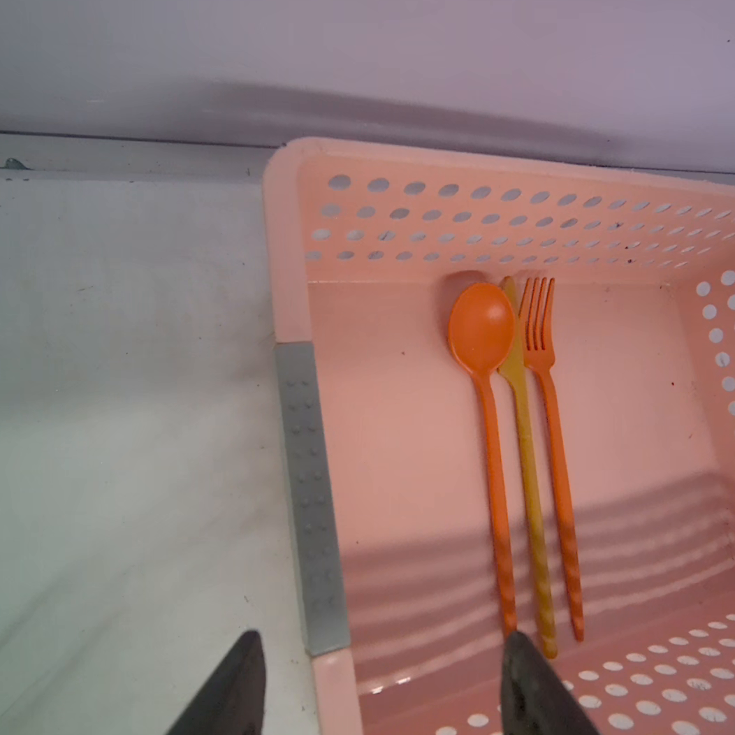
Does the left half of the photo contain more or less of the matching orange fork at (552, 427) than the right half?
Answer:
less
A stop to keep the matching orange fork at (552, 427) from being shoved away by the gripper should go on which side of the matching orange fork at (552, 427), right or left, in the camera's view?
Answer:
right
